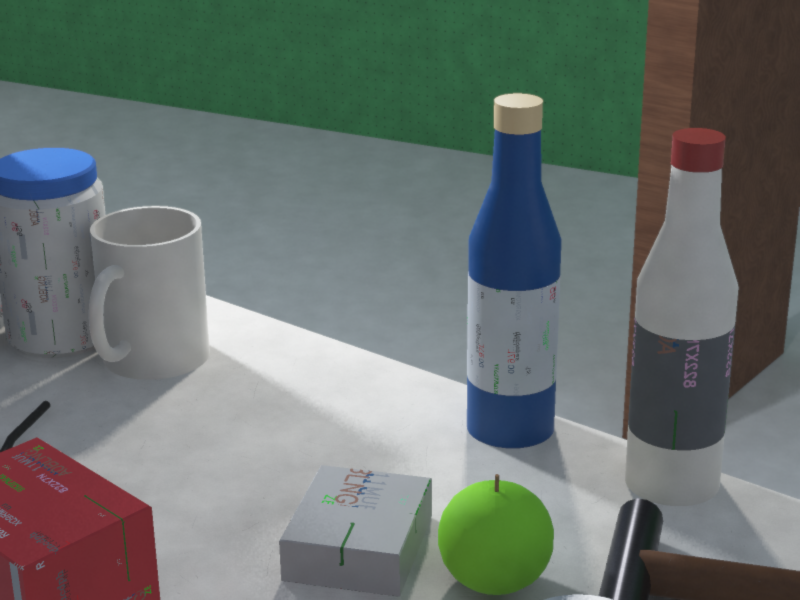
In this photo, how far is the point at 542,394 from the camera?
979 millimetres

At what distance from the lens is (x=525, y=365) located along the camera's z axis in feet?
3.161

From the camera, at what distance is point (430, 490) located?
901 millimetres

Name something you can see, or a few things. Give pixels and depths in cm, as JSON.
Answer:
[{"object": "box", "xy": [357, 530], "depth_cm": 85.0}, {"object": "bottle", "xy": [513, 289], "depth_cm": 94.0}]

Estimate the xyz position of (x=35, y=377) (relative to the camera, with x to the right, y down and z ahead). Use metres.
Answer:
(-0.267, 0.057, 1.088)

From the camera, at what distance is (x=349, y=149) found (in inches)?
175.15

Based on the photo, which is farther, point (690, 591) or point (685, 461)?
point (685, 461)

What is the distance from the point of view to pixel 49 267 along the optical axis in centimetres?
108.1

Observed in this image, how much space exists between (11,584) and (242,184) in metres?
3.619

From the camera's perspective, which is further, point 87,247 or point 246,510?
point 87,247

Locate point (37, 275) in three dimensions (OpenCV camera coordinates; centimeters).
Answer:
(-26.5, -1.8, 108.3)

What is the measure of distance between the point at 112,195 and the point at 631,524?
3408 millimetres

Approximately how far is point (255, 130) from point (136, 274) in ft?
11.881

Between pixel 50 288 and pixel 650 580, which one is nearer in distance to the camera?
pixel 650 580

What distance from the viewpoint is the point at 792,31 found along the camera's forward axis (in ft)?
9.142

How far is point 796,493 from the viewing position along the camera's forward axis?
105.38 inches

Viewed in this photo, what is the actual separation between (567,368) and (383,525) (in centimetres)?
230.7

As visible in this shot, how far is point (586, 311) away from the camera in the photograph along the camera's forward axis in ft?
11.123
